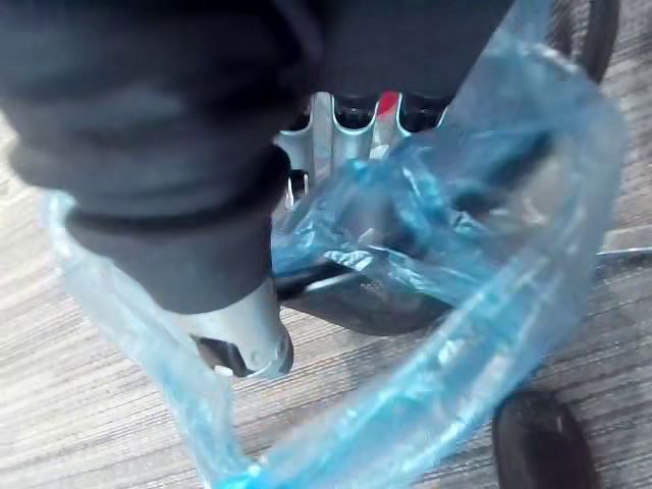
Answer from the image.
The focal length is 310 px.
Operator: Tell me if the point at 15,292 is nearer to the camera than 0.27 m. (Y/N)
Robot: N
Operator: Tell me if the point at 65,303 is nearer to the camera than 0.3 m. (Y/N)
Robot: N
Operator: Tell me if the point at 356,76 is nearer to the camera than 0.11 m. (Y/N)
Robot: Y
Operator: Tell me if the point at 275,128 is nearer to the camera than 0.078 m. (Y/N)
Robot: Y
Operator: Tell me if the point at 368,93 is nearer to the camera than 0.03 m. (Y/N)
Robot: N
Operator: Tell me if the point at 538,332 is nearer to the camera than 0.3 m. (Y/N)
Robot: Y
